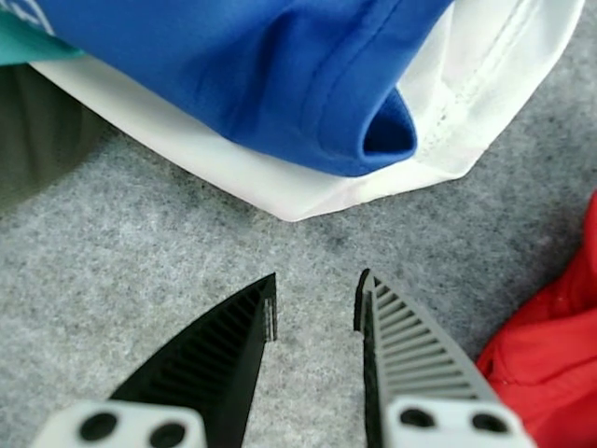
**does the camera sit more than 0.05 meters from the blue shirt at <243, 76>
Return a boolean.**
True

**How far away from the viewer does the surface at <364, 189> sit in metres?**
0.119

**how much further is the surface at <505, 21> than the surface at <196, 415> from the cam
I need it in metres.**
0.037

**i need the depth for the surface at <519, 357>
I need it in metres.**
0.135

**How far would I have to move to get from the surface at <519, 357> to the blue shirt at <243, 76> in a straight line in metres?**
0.119

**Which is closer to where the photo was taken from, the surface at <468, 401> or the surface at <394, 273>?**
surface at <468, 401>

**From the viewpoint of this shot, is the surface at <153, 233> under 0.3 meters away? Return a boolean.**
True

